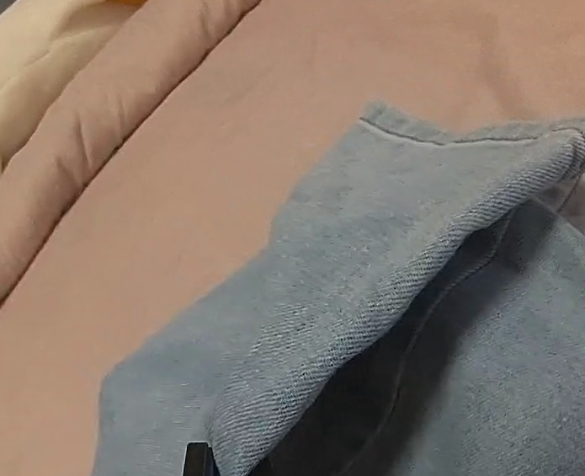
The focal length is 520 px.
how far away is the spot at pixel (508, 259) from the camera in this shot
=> In camera coordinates, the spot at pixel (508, 259) has a depth of 145 millimeters.
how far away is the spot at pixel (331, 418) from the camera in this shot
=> In camera coordinates, the spot at pixel (331, 418) has a depth of 144 millimeters.
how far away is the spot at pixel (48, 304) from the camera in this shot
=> In camera coordinates, the spot at pixel (48, 304) has a depth of 444 millimeters.
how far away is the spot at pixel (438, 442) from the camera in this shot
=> In camera coordinates, the spot at pixel (438, 442) has a depth of 131 millimeters.
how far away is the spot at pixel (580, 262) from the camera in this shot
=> In camera coordinates, the spot at pixel (580, 262) has a depth of 131 millimeters.
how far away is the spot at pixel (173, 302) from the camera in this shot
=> In camera coordinates, the spot at pixel (173, 302) has a depth of 297 millimeters.
